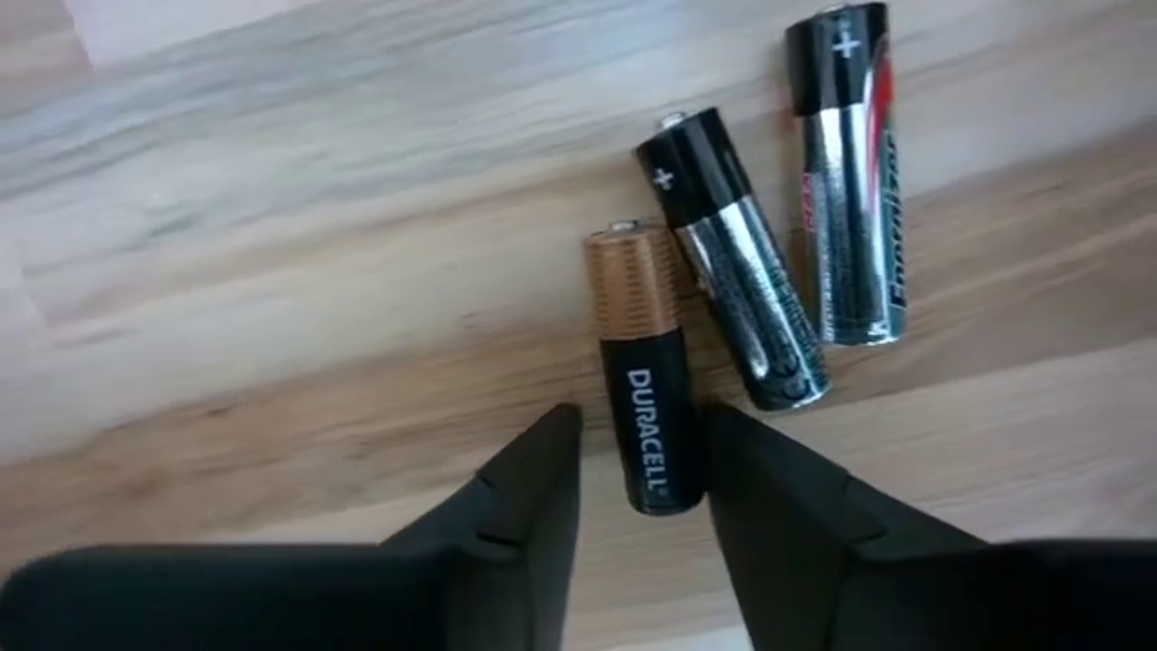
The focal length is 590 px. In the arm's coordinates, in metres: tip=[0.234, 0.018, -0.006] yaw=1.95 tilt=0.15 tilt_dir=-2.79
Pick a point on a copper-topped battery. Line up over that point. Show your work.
Copper-topped battery: at (637, 367)
Going straight down, the gripper lands at: (638, 432)
Error right in the picture ≈ -0.001 m
Error up in the picture ≈ 0.016 m
Picture right, in the arm's axes = (cos(yaw), sin(yaw)) = (cos(1.95), sin(1.95)) = (-0.370, 0.929)
Picture up, in the arm's axes = (-sin(yaw), cos(yaw)) = (-0.929, -0.370)
Move = error right × picture right + error up × picture up = -0.001 × (-0.370, 0.929) + 0.016 × (-0.929, -0.370) = (-0.014, -0.007) m
Goal = tip + move = (0.234, 0.018) + (-0.014, -0.007) = (0.220, 0.011) m
Distance to move = √((-0.014)² + (-0.007)²) = 0.016 m
Already lined up (within 0.02 m)? 0.016 < 0.02, so yes
